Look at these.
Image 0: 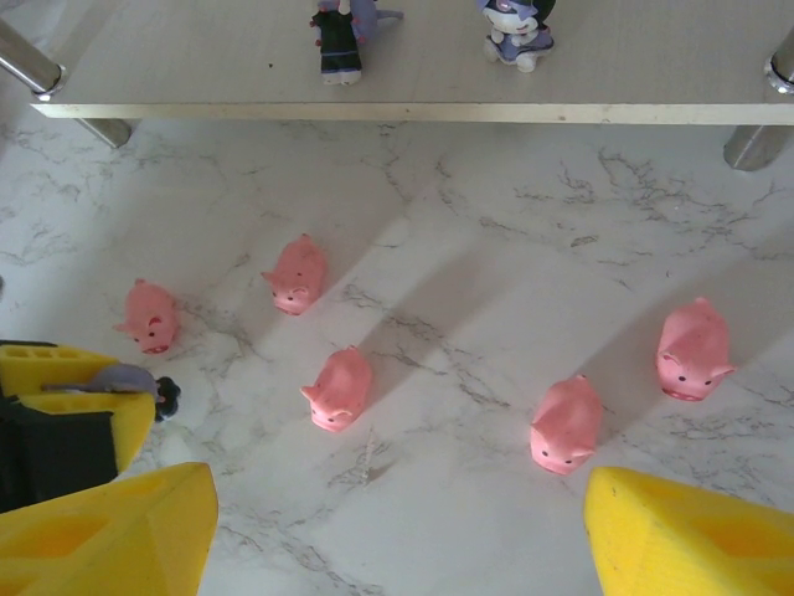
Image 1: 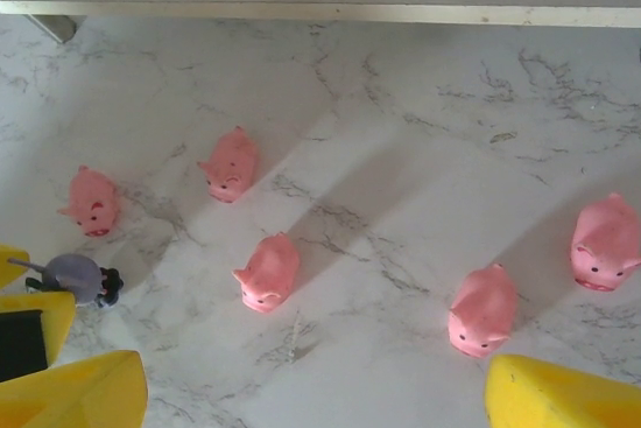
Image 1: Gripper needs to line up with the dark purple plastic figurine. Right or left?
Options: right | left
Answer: left
